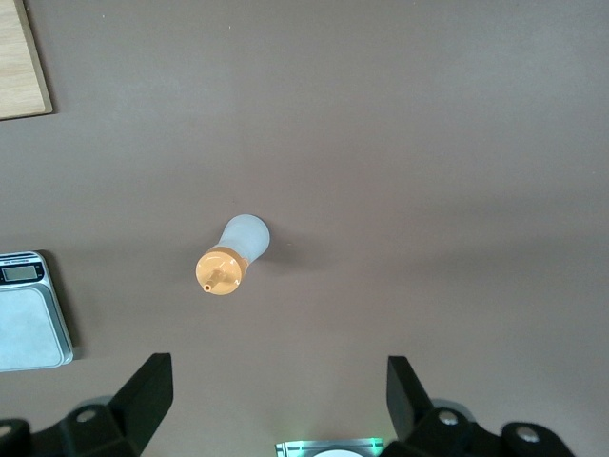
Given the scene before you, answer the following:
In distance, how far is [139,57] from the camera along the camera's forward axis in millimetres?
513

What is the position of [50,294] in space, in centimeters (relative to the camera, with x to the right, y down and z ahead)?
(-41.4, 10.4, 59.0)

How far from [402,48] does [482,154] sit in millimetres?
187

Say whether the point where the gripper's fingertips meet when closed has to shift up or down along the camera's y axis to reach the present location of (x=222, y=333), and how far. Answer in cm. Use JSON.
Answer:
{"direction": "down", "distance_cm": 11.5}

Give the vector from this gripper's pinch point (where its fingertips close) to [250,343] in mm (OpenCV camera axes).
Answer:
(-84, 131, 457)

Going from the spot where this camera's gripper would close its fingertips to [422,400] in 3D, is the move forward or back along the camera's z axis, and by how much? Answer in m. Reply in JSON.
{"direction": "back", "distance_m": 0.049}

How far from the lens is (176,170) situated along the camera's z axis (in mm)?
551

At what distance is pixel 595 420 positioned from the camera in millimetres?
627

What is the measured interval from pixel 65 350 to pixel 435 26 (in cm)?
75.4

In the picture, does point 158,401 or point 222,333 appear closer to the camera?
point 158,401

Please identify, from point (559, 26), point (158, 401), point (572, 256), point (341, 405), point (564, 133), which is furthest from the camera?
point (341, 405)

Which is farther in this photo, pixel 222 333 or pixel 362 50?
pixel 222 333

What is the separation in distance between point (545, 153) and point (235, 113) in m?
0.446

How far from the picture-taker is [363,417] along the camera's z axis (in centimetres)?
65.0

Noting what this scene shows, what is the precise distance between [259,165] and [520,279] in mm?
438

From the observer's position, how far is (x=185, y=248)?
583mm

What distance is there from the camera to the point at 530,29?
48.1cm

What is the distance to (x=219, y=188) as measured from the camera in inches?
21.83

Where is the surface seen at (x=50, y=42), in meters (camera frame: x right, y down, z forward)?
(-0.360, -0.264, 0.513)

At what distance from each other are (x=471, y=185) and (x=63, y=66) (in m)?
0.612

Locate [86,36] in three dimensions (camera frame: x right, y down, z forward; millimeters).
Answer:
(-308, -270, 509)

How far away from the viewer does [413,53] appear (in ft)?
1.624

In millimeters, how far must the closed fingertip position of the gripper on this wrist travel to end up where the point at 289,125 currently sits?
419

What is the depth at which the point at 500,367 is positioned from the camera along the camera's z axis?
610mm

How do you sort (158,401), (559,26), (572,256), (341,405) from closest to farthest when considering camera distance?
1. (158,401)
2. (559,26)
3. (572,256)
4. (341,405)

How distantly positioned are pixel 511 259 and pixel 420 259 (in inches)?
5.48
